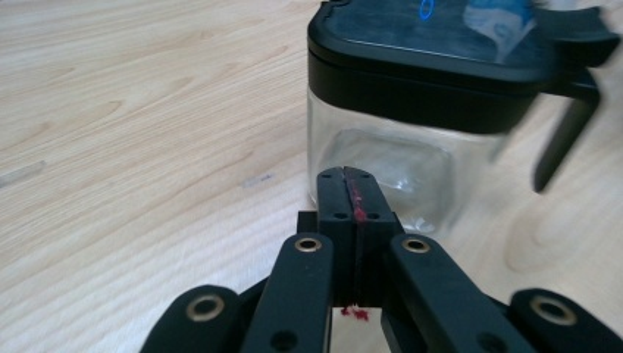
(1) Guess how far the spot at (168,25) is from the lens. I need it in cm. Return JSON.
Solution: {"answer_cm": 28.8}
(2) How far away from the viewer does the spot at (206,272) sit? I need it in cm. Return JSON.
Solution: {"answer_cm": 13.6}
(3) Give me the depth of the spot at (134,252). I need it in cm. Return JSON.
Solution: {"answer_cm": 14.2}
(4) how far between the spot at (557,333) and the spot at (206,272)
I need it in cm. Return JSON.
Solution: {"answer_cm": 12.1}
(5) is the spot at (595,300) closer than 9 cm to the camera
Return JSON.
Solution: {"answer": false}
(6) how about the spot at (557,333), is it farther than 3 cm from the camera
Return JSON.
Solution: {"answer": true}
